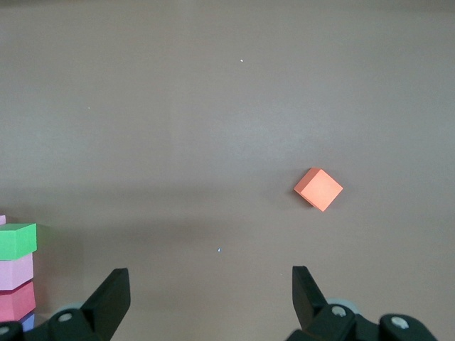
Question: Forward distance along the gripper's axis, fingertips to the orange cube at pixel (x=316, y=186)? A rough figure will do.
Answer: 37 cm from the fingertips.

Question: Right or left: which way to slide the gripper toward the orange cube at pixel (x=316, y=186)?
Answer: Should be right.

